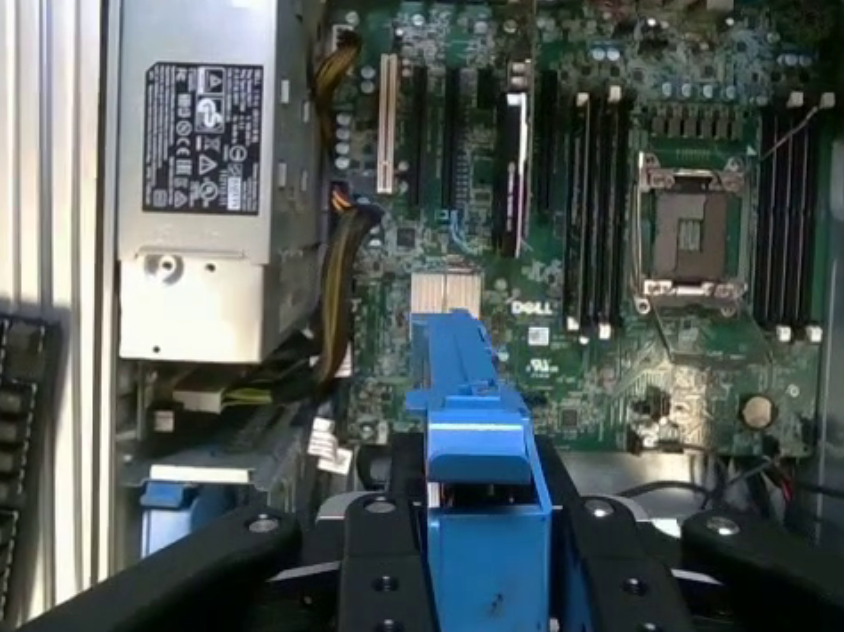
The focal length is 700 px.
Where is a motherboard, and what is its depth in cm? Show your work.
Position in the image: (595, 173)
Edge pixels: (573, 450), (583, 5)
Apparent size = √((583 − 573)² + (450 − 5)²) = 445 px
Real size ≈ 28.9 cm
Distance from the camera = focal length × real size / apparent size = 700 × 28.9 / 445 = 45.5 cm
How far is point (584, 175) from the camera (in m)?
0.444
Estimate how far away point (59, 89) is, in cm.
46.9
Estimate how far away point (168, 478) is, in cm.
31.7
